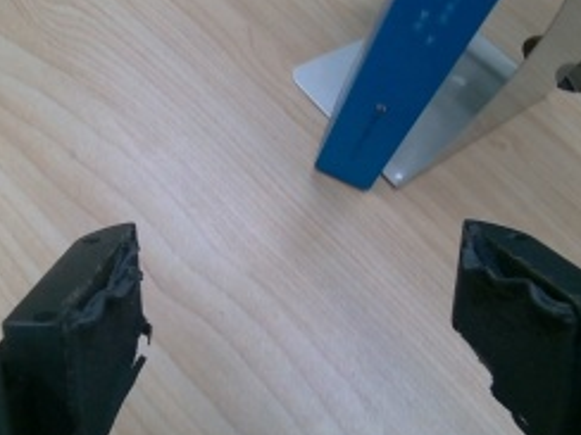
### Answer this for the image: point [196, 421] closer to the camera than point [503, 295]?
No

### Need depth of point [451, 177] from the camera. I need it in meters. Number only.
0.262

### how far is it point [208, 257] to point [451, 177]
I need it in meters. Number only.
0.131

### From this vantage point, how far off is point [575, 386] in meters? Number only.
0.070

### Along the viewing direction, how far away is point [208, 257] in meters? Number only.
0.206

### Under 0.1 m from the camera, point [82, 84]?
No

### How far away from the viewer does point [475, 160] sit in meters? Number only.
0.273

